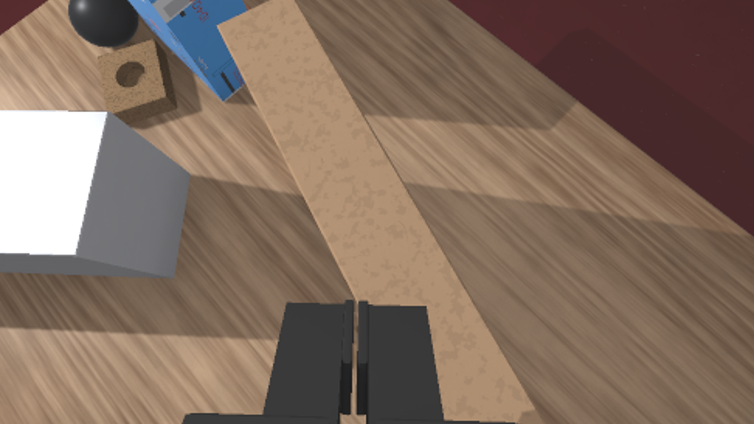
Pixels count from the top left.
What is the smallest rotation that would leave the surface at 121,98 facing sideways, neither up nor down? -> 90°
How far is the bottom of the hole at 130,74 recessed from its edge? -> 1.4 cm
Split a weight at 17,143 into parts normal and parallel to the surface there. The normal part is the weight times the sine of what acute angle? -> 90°
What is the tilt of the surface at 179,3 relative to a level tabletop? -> 90°
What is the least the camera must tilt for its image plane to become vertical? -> 77°
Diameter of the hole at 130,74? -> 2.6 cm
